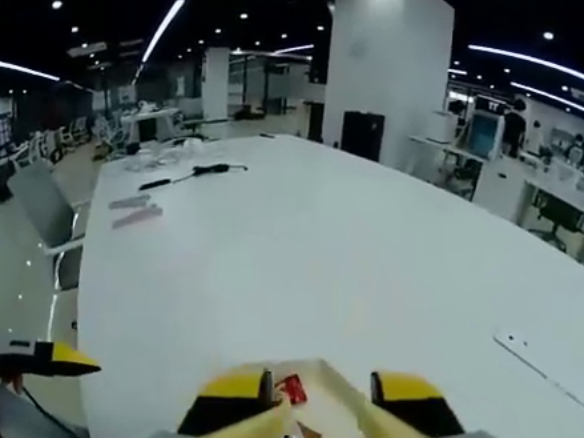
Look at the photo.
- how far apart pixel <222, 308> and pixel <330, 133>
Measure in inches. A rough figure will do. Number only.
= 123
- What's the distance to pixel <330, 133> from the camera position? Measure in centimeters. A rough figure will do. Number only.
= 325
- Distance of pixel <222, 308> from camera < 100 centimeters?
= yes
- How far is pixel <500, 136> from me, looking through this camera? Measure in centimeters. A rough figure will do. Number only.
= 169
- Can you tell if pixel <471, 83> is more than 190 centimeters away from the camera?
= yes
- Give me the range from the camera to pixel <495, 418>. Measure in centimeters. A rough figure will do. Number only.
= 22
